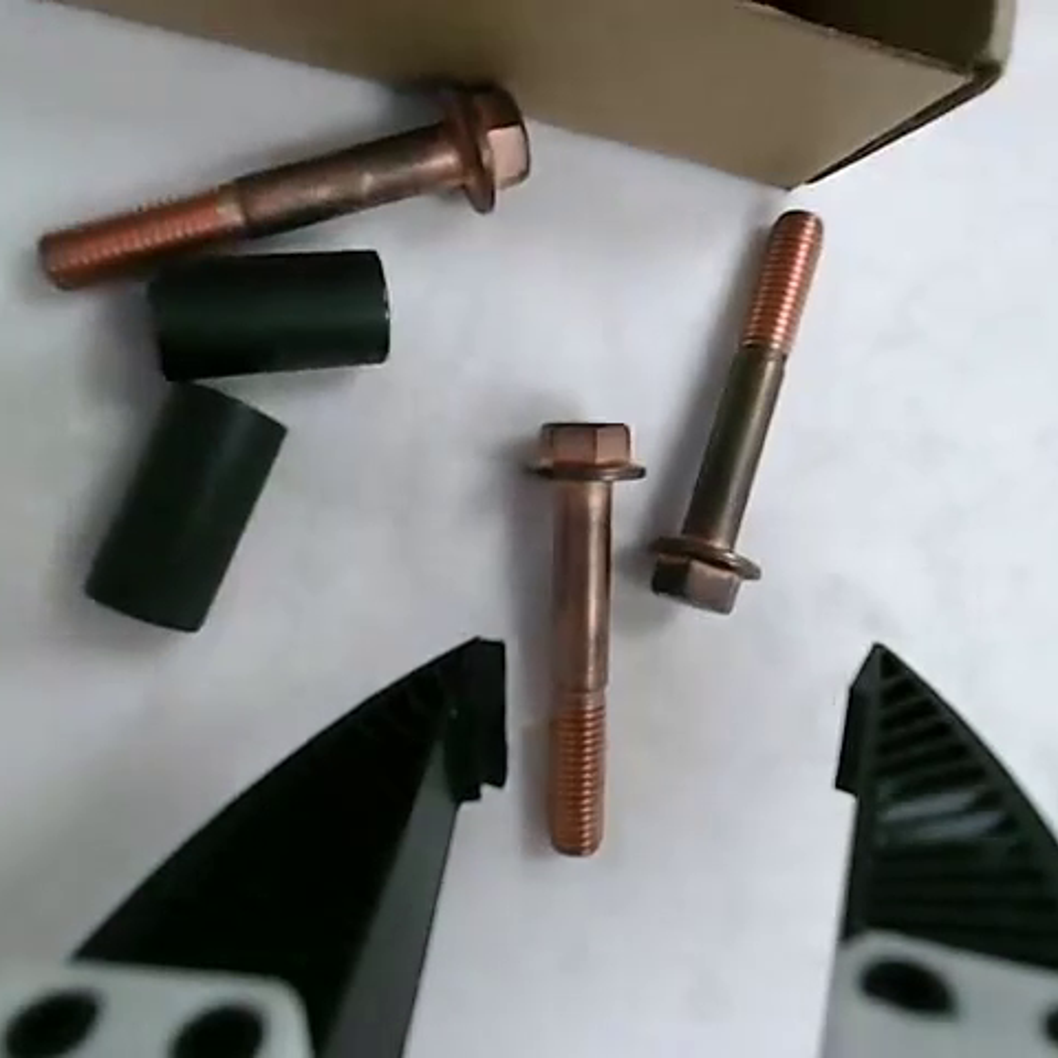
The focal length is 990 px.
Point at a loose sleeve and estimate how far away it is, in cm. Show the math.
Pixel: (267, 314)
Endpoints: (157, 323), (388, 303)
Span in the image = √((388 - 157)² + (323 - 303)²) = 232 px
Actual span ≈ 3.5 cm
Distance from the camera = focal length × actual span / span in the image = 990 × 3.5 / 232 = 14.9 cm
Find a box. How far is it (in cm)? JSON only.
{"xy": [732, 67], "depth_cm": 15.4}
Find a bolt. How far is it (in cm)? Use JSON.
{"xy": [578, 629], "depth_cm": 17.6}
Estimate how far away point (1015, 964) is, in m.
0.077
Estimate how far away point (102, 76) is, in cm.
16.7
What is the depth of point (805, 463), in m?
0.200
